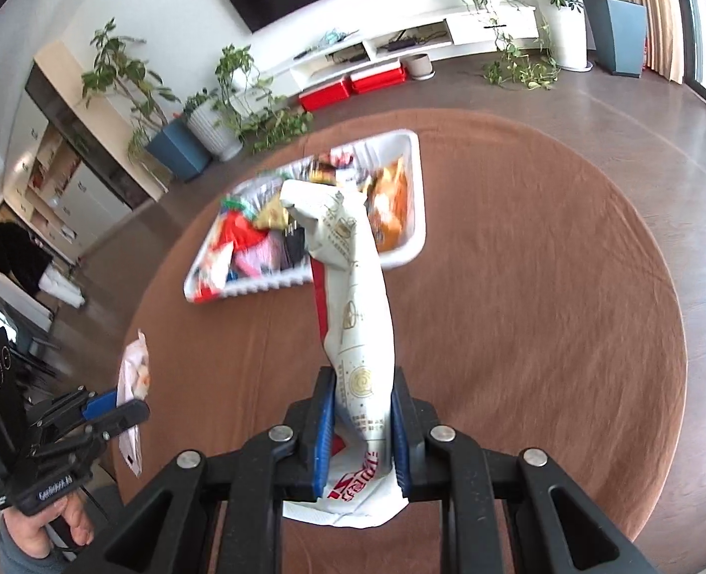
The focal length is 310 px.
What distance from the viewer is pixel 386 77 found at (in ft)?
4.981

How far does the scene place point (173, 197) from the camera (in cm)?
215.0

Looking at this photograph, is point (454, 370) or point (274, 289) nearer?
point (454, 370)

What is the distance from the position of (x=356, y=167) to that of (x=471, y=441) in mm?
322

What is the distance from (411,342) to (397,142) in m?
0.220

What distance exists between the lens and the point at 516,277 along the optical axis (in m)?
0.192

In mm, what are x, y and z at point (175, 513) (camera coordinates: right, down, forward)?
(-40, 49, 45)

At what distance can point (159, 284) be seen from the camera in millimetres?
408

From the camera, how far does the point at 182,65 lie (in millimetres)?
1509

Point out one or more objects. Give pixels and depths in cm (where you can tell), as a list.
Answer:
- person (13,257)
- low white cabinet (409,46): 133.2 cm
- brown cloth (534,277): 18.6 cm

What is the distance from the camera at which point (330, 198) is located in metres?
0.118

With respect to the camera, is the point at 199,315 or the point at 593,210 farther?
the point at 199,315

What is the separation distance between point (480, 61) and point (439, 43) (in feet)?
1.193

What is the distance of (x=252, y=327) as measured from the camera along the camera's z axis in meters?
0.274

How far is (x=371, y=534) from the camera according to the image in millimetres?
136

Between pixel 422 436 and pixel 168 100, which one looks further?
pixel 168 100

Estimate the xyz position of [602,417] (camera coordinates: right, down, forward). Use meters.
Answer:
(0.144, 0.074, 0.121)

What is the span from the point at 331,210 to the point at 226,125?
2175mm
